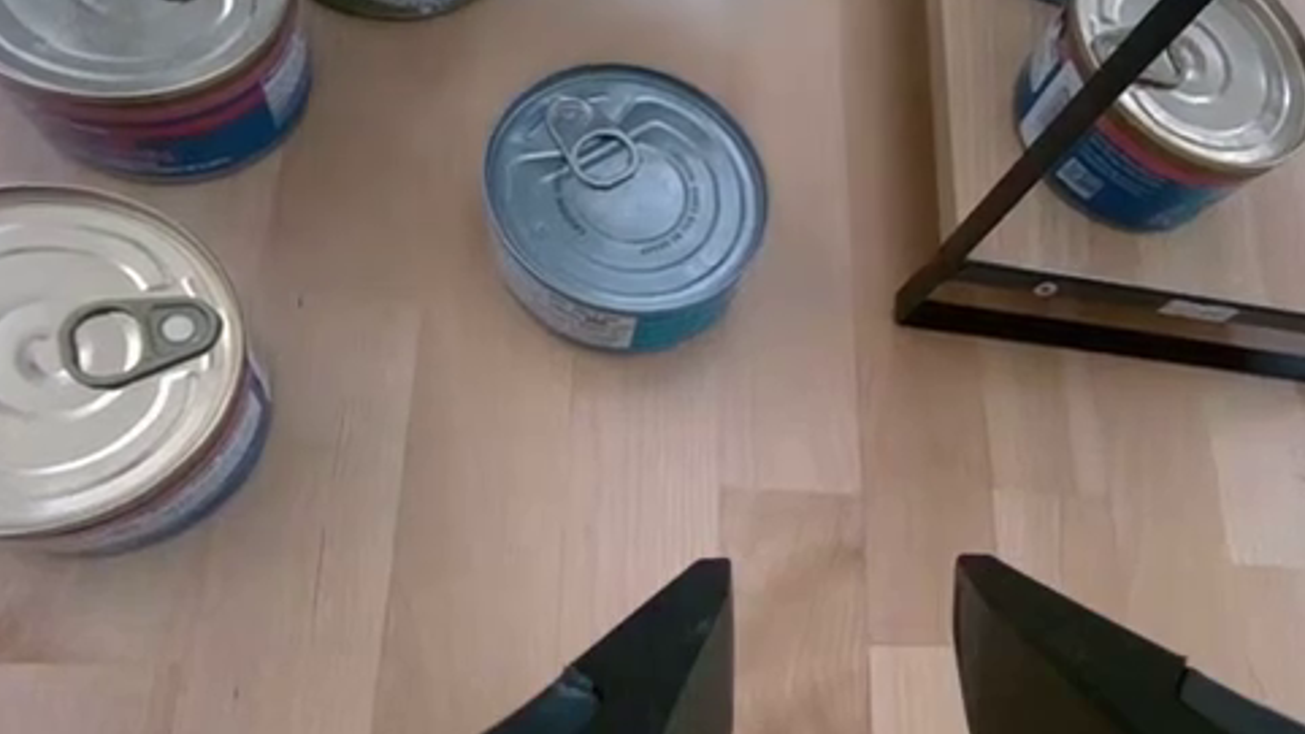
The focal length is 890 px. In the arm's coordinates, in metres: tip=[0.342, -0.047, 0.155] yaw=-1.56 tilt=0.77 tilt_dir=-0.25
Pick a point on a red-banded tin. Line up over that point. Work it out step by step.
Red-banded tin: pixel (147, 52)
Where the gripper would land: (664, 711)
Gap right in the image ≈ -0.149 m
Gap up in the image ≈ 0.159 m
Image right, in the arm's axes = (cos(yaw), sin(yaw)) = (cos(-1.56), sin(-1.56)) = (0.011, -1.000)
Image up, in the arm's axes = (-sin(yaw), cos(yaw)) = (1.000, 0.011)
Move = gap right × image right + gap up × image up = -0.149 × (0.011, -1.000) + 0.159 × (1.000, 0.011) = (0.157, 0.151) m
Target = tip + move = (0.342, -0.047) + (0.157, 0.151) = (0.499, 0.104) m
Distance to move = √(0.157² + 0.151²) = 0.218 m
Lined up before the move (within 0.02 m)? 0.218 ≥ 0.02, so no
